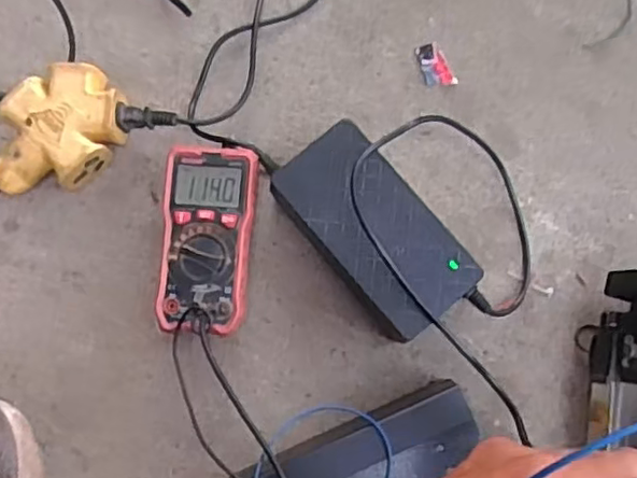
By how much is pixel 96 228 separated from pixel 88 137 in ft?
0.245

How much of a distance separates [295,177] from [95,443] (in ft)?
0.832

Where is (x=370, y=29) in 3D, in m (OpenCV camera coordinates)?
(0.043, -0.174, 0.567)

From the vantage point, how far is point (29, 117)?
0.520 m

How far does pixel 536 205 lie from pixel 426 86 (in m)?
0.130

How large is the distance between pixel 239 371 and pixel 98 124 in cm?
21.7

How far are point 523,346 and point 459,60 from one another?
236 millimetres

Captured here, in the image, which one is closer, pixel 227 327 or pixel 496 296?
pixel 227 327

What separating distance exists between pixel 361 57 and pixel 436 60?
6.2 cm

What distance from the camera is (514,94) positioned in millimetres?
558

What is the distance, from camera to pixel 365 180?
1.614 feet

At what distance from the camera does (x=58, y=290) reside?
54.0 centimetres

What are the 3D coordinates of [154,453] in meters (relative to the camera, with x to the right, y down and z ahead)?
(-0.124, 0.162, 0.517)

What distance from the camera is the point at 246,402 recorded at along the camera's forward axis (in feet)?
1.710

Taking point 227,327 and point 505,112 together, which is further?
point 505,112

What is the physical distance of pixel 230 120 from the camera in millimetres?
552

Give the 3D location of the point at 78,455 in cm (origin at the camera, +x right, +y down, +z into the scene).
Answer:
(-18.2, 16.5, 51.8)

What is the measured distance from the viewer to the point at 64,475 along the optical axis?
0.514 metres

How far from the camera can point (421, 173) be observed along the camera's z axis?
0.545 meters

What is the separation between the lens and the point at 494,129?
55.3cm
